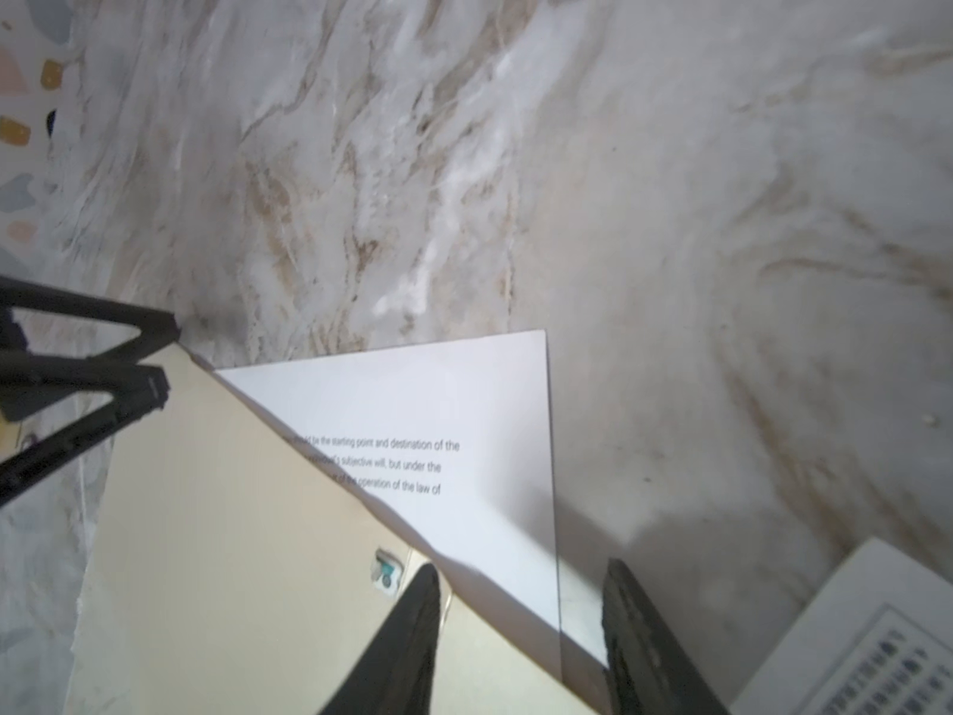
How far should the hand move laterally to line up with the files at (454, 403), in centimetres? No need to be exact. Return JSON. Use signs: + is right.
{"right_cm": -2}
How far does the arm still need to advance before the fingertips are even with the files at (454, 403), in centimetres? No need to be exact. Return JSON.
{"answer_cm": 4}
